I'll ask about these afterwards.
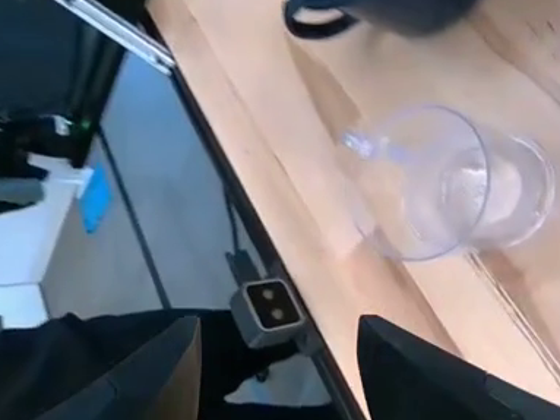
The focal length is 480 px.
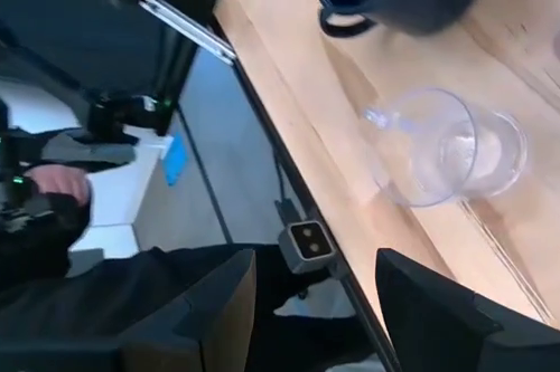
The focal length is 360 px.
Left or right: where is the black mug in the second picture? right
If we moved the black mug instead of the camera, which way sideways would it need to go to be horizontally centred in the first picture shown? left
